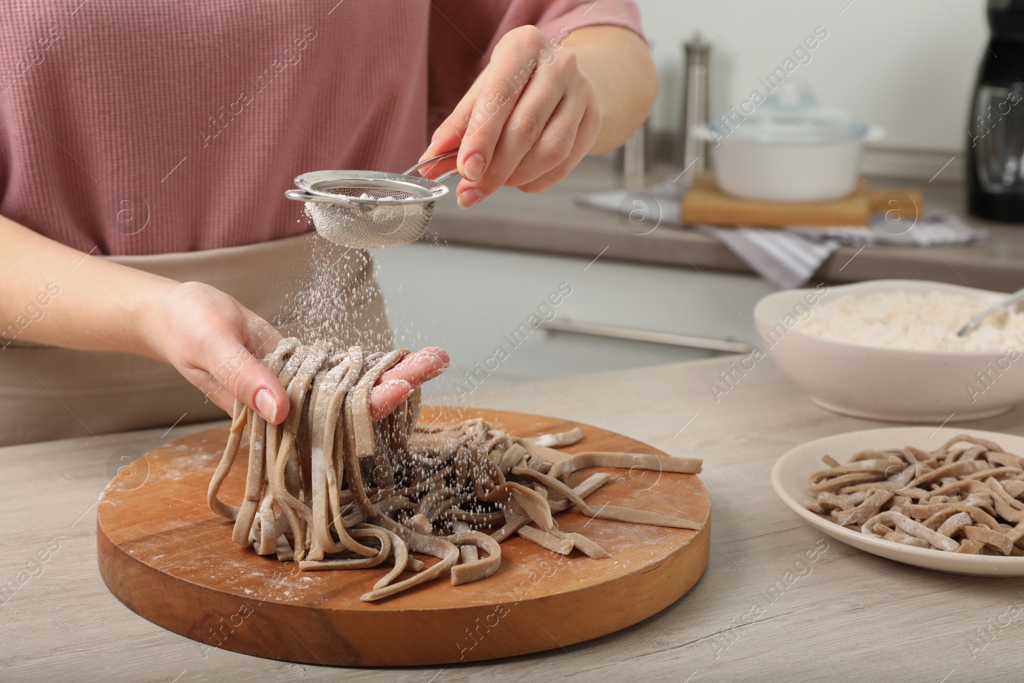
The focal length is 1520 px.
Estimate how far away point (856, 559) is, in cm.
117.6
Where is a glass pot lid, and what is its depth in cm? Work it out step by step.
Pixel: (788, 118)
Opposite edges: (711, 122), (866, 124)
Apparent span = √((866 − 711)² + (124 − 122)²) = 155 px
Physical span ≈ 19.4 cm
Depth = focal length × physical span / apparent span = 1520 × 19.4 / 155 = 190.2 cm
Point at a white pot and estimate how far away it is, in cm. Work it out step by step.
Pixel: (784, 167)
Opposite edges: (713, 160), (856, 167)
Apparent span = √((856 − 713)² + (167 − 160)²) = 143 px
Physical span ≈ 17.9 cm
Depth = focal length × physical span / apparent span = 1520 × 17.9 / 143 = 190.3 cm
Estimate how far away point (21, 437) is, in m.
1.36
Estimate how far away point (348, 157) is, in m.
1.44
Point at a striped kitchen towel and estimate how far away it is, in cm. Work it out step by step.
Pixel: (822, 241)
Opposite edges: (697, 228), (984, 230)
Apparent span = √((984 − 697)² + (230 − 228)²) = 287 px
Physical span ≈ 34.6 cm
Depth = focal length × physical span / apparent span = 1520 × 34.6 / 287 = 183.2 cm
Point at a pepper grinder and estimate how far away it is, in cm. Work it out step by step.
Pixel: (694, 107)
Opposite edges: (688, 182), (699, 31)
Apparent span = √((699 − 688)² + (182 − 31)²) = 151 px
Physical span ≈ 21.8 cm
Depth = focal length × physical span / apparent span = 1520 × 21.8 / 151 = 219.4 cm
